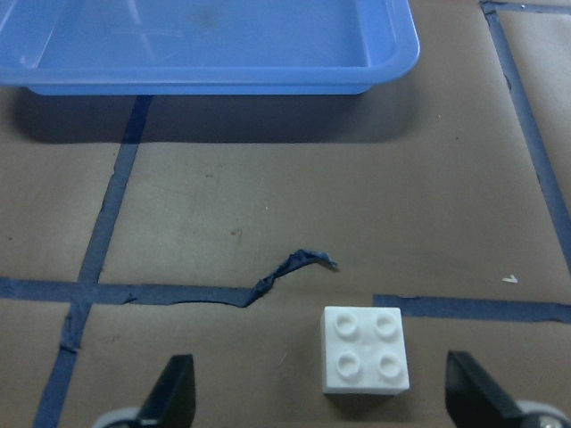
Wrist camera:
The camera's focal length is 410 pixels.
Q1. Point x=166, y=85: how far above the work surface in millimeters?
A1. 29

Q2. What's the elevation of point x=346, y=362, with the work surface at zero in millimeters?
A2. 20

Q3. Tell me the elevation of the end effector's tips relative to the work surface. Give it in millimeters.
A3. 23

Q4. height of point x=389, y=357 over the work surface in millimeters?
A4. 21

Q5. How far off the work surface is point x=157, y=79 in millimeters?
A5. 32

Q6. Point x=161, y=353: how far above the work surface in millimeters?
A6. 0

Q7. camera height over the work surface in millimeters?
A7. 190

